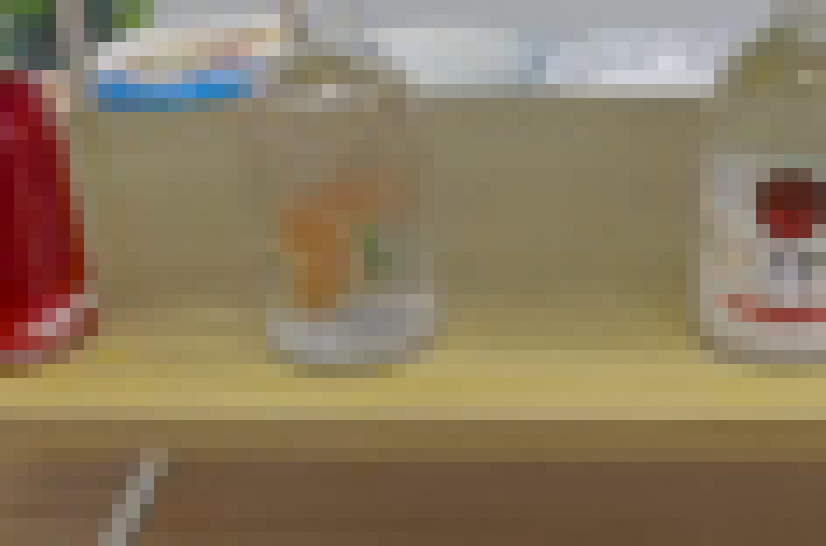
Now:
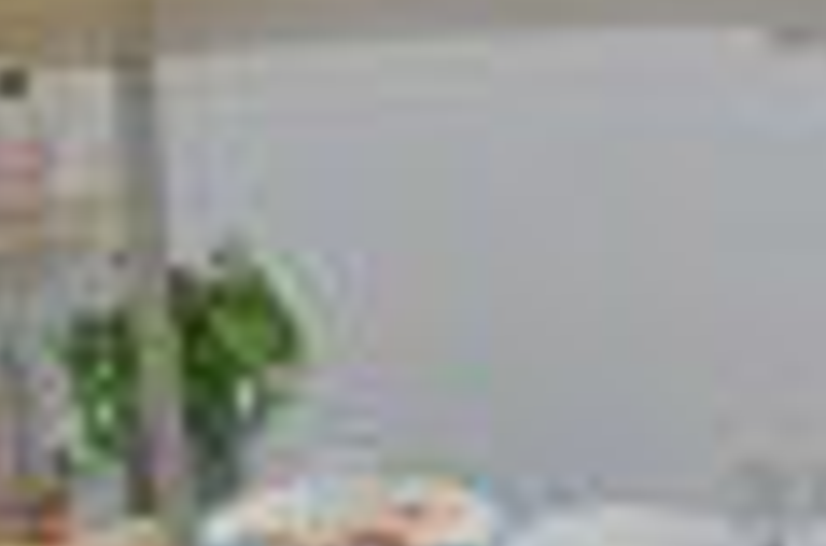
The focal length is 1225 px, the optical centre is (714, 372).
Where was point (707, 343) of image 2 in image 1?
out of view
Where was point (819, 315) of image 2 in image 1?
out of view
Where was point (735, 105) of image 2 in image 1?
out of view
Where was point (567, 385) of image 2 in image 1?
out of view
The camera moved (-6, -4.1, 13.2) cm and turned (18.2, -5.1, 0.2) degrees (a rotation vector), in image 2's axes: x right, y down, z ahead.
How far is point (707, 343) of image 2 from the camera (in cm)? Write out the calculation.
Match in image 1: out of view, so can't triangulate
Depth by eye ≈ 196.1 cm
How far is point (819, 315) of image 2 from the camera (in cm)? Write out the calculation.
Match in image 1: out of view, so can't triangulate
Depth by eye ≈ 193.9 cm
